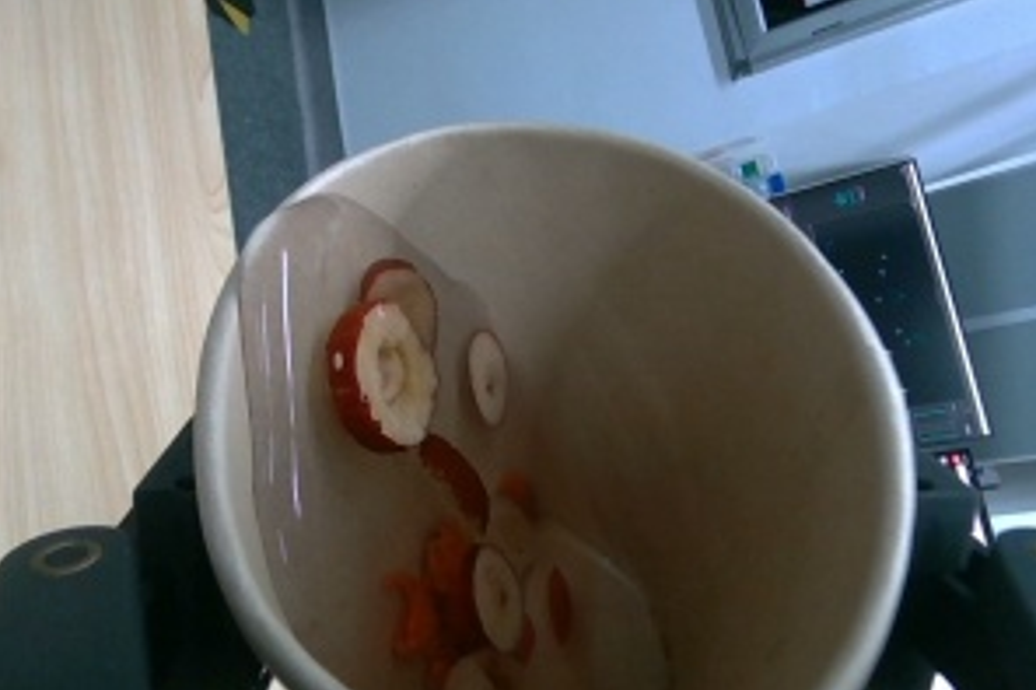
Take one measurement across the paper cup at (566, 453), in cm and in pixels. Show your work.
Physical size ≈ 6.6 cm
Edges: (197, 453), (911, 453)
Size in the image = 911 − 197 = 714 px
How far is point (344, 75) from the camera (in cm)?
174.5
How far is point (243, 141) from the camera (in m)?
1.545
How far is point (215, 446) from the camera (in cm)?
6.9
